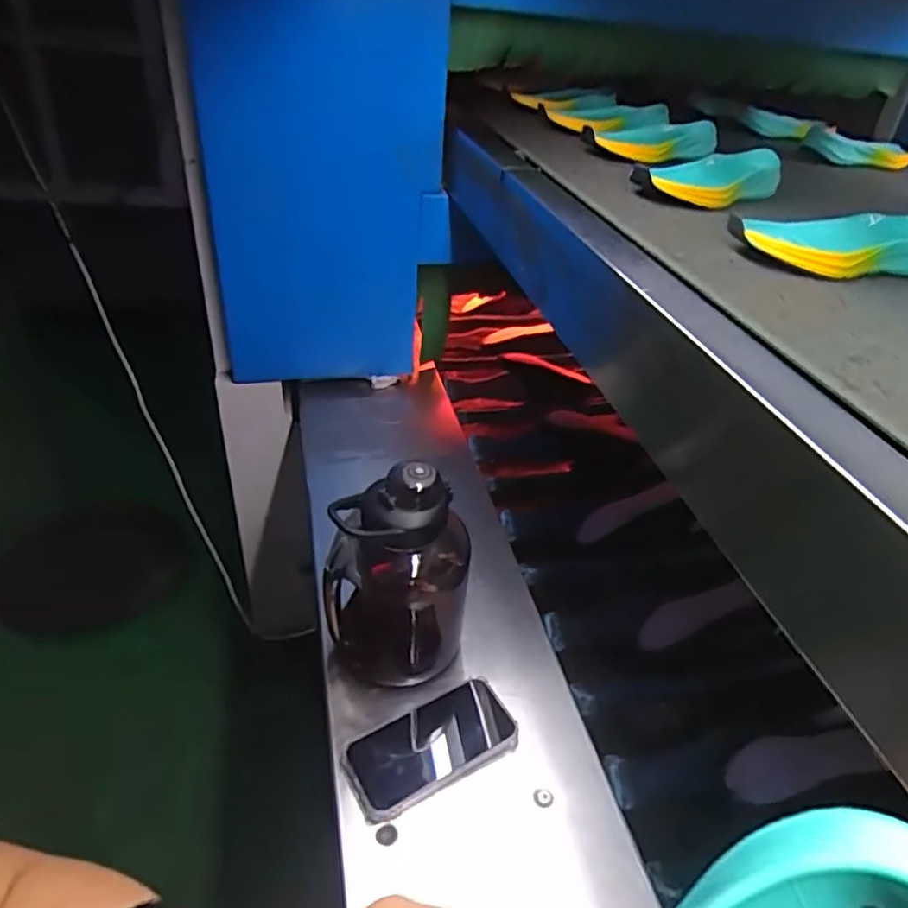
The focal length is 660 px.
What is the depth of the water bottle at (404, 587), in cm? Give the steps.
Edge pixels: (407, 461), (390, 687)
Real size ≈ 21.9 cm
Size in pixels = sqrt((407 - 390)^2 + (687 - 461)^2) = 227 px
Depth = focal length * real size / size in pixels = 660 * 21.9 / 227 = 63.7 cm
